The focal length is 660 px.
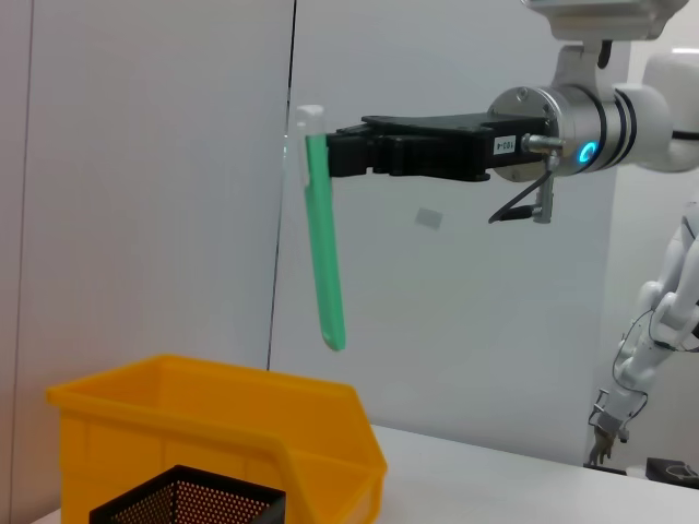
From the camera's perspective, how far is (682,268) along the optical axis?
1.911 metres

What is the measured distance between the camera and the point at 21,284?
1.646 ft

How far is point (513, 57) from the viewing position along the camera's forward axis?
75.5cm

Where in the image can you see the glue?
(324, 257)

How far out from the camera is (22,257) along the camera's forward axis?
500mm

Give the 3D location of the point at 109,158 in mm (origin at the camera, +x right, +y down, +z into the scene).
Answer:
(-198, -90, 572)

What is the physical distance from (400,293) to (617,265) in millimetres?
1715

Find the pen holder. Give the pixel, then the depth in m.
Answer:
(191,497), 0.380 m

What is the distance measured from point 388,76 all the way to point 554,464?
19.03 inches

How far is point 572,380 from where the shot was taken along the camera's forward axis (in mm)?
757

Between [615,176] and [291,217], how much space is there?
386 millimetres

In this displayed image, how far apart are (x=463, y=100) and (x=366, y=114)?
11.8 cm

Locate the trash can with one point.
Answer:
(220, 431)

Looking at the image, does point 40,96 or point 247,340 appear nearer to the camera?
point 40,96

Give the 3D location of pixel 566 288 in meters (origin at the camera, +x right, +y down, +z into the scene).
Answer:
(0.252, 0.027, 0.752)

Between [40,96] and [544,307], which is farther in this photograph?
[544,307]

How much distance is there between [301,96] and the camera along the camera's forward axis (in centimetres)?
84.0

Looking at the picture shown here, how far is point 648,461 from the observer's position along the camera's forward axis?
6.479 feet

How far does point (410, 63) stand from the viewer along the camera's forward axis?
31.22 inches

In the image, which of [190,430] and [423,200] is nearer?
[190,430]
